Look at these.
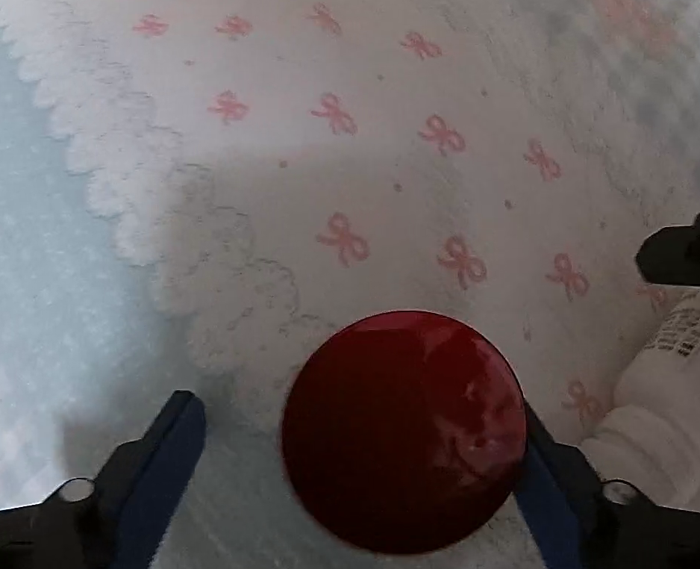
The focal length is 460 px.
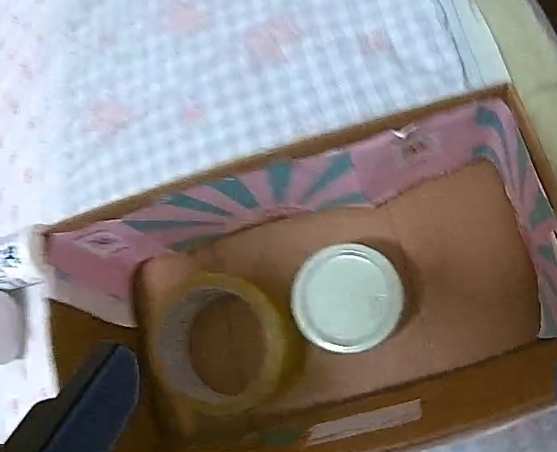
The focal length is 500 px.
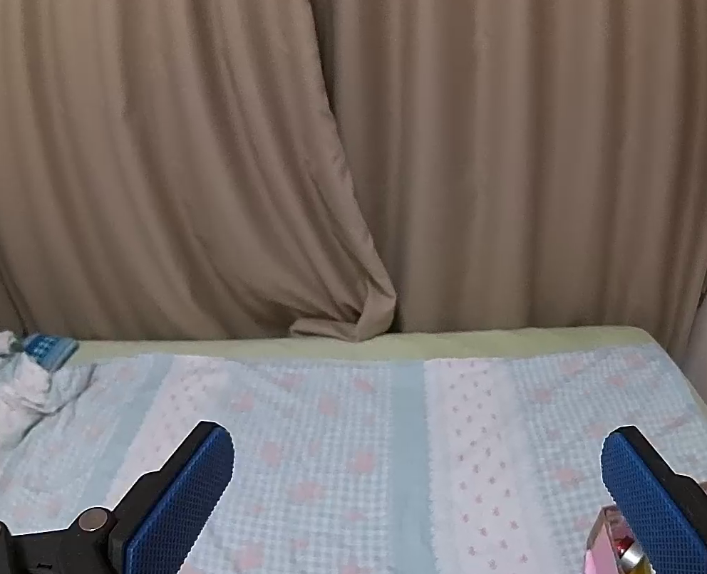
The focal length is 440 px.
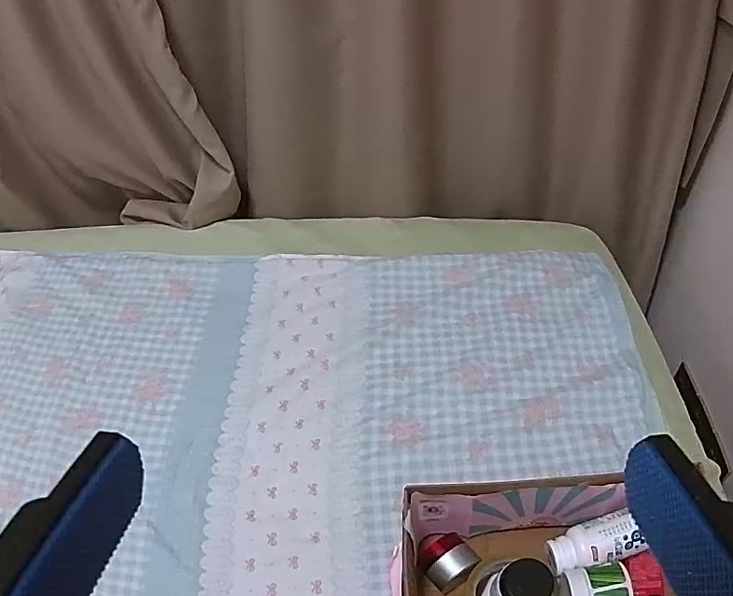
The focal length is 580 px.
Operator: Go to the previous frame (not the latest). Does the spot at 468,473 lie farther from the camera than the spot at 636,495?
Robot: yes
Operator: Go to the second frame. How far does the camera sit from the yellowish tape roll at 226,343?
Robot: about 13.8 inches
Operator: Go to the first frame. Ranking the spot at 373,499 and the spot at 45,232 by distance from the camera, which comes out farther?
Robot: the spot at 45,232
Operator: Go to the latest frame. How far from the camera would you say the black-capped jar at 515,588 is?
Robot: about 18.3 inches
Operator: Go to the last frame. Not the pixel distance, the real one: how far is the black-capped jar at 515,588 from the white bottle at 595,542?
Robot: about 3.4 inches
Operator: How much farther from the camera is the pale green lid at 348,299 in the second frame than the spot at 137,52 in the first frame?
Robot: 6.3 inches
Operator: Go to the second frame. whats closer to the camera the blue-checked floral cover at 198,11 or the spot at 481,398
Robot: the spot at 481,398
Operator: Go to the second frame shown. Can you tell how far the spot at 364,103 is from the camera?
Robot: about 14.3 inches
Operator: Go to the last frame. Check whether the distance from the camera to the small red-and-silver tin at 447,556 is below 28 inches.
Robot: yes
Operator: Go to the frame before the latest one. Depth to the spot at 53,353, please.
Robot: about 41.7 inches
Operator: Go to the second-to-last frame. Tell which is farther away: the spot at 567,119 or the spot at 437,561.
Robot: the spot at 567,119
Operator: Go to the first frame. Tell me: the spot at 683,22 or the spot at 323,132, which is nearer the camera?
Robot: the spot at 323,132
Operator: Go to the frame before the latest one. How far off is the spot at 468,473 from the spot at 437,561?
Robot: about 6.9 inches
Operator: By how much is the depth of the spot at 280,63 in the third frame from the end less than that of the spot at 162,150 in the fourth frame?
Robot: 20.9 inches
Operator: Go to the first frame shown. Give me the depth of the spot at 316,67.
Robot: about 5.4 inches
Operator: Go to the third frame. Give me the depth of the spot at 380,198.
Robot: about 36.9 inches
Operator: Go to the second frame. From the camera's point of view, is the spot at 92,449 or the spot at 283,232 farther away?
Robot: the spot at 283,232
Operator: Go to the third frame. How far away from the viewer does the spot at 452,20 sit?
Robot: about 28.7 inches
